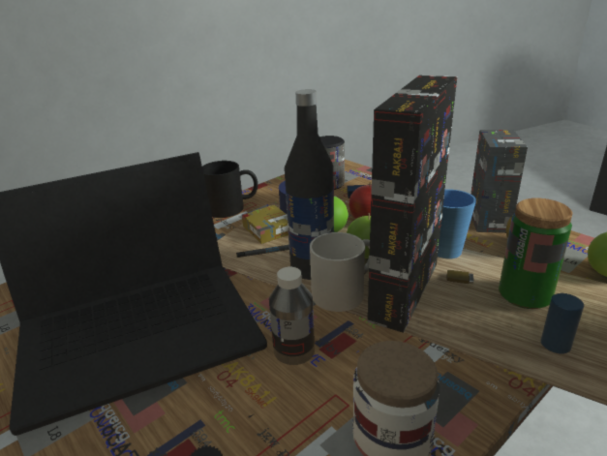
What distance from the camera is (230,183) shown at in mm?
965

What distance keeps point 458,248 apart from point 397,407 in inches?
16.91

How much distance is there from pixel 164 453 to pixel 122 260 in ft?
1.08

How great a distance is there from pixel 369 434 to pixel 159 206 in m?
0.47

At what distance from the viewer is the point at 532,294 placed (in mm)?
686

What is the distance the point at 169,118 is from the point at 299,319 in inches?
97.52

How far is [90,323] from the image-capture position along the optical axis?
684 millimetres

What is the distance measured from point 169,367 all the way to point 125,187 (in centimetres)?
29.1

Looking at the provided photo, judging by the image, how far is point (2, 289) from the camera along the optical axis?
0.79 metres

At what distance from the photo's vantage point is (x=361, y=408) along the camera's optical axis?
0.47 meters

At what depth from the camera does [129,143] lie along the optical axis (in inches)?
108.38

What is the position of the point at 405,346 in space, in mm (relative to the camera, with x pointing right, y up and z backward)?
(104, -122, -497)

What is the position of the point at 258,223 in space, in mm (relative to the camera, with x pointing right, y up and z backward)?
(-87, 10, -905)

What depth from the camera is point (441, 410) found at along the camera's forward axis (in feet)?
1.82

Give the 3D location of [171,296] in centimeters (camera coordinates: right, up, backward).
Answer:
(-21.0, -10.9, -73.8)

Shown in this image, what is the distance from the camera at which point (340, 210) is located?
878 mm

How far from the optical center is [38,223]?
678 millimetres

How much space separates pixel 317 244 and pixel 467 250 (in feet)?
0.95
